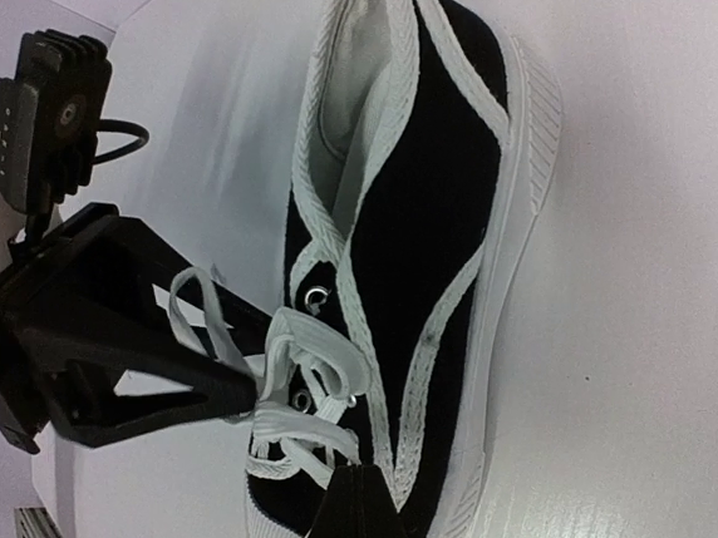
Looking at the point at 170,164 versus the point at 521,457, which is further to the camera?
the point at 170,164

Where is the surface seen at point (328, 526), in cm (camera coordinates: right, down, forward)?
(-0.6, 4.6, 6.7)

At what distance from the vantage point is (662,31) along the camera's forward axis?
0.13 metres

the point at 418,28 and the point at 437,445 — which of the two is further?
the point at 437,445

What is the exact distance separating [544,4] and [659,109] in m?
0.07

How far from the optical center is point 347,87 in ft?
0.42

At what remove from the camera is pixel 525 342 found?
0.14m

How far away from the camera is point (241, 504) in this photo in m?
0.21

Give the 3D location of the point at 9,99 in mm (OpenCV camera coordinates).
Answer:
(-97, -46, 86)

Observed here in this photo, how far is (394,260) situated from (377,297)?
0.01m

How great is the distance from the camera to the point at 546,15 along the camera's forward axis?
15.6cm

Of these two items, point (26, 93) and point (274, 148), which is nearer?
point (26, 93)

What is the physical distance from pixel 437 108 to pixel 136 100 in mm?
403

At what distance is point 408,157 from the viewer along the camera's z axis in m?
0.10

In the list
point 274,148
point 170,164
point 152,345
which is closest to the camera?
point 152,345

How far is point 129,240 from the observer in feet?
0.51

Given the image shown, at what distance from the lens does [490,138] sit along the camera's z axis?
10.8 centimetres

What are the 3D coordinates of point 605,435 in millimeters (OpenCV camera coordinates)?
(83, 57, 122)

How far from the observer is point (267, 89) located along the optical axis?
253mm

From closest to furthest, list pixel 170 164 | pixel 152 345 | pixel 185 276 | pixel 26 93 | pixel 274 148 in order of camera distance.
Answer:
1. pixel 26 93
2. pixel 152 345
3. pixel 185 276
4. pixel 274 148
5. pixel 170 164

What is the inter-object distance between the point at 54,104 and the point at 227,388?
0.10 metres

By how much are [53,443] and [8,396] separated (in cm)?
41.4

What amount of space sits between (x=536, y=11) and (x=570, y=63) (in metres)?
0.03
